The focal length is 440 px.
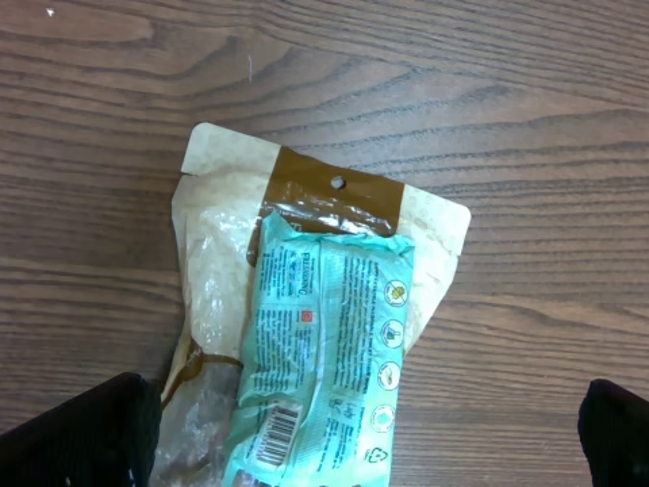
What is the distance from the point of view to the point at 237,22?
22.2cm

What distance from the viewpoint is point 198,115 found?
8.91 inches

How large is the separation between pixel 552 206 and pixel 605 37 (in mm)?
101

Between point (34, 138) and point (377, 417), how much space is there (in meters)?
0.209

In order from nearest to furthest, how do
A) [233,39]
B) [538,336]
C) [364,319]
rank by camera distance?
1. [364,319]
2. [233,39]
3. [538,336]

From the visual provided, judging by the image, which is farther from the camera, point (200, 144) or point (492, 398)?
point (492, 398)

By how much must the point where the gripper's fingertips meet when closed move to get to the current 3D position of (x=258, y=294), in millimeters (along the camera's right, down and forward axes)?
(-37, -11, 109)

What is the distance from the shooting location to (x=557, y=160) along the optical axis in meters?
0.245

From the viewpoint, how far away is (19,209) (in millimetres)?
226

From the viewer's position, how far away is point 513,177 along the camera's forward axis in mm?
244

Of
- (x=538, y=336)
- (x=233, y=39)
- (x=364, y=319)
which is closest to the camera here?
(x=364, y=319)

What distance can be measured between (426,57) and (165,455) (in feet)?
0.773

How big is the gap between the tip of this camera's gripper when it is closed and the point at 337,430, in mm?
115

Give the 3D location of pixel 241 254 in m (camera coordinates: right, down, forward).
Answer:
(-0.039, 0.006, 0.214)

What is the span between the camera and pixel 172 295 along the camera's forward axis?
0.238m

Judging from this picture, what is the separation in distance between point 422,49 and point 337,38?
1.80 inches

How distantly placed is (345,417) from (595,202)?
0.193 m

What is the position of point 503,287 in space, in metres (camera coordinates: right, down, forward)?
(0.107, 0.026, 0.253)

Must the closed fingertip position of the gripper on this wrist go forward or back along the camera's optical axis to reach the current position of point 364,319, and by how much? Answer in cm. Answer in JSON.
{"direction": "forward", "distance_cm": 10.5}

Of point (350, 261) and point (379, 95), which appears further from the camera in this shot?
point (379, 95)

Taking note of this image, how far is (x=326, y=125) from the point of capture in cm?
23.2

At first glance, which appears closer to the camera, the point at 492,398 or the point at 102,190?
the point at 102,190

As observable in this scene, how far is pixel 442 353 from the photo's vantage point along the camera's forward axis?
0.838ft

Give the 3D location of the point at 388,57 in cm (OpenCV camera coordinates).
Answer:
(3.4, -9.8, 23.0)

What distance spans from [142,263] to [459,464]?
0.726 feet

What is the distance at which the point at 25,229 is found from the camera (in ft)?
0.747

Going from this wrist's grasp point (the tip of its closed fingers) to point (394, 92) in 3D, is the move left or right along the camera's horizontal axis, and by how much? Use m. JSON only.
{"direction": "right", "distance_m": 0.030}
